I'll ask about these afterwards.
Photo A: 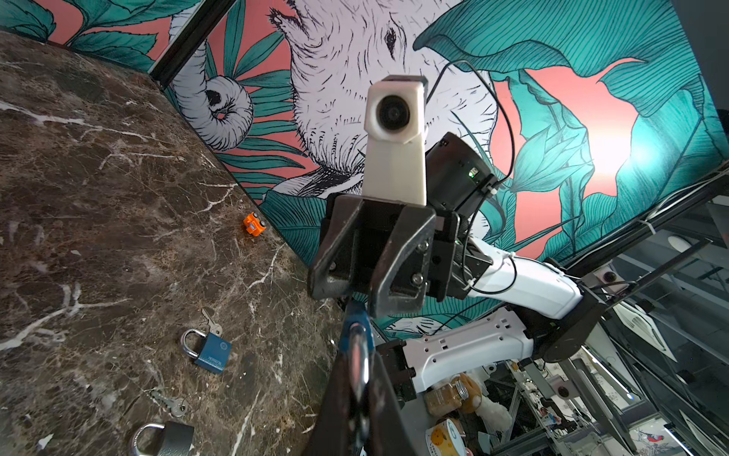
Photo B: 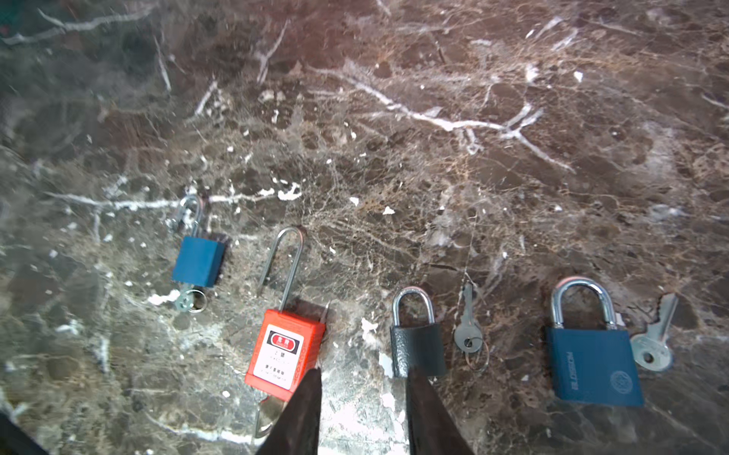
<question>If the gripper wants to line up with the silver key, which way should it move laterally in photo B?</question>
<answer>Right</answer>
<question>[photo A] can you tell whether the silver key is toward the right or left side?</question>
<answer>Left</answer>
